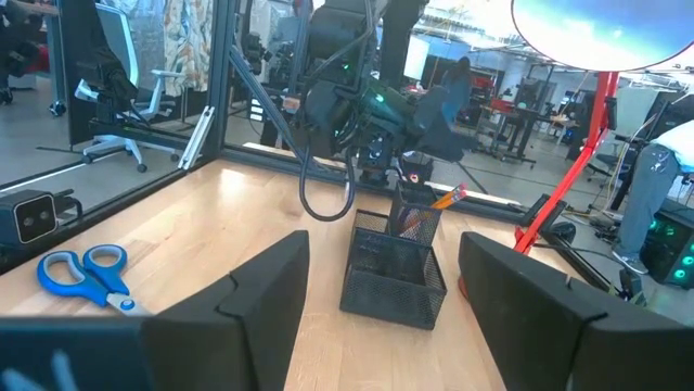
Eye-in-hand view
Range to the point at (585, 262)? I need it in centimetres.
Somewhere near 62.9 centimetres.
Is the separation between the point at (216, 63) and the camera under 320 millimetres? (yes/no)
No.
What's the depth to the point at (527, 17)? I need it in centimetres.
It's roughly 30.1 centimetres from the lens.
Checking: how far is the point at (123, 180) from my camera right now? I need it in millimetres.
2632 millimetres or so.
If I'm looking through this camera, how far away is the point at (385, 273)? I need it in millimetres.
Looks like 480 millimetres.
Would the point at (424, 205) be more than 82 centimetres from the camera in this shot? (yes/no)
No.
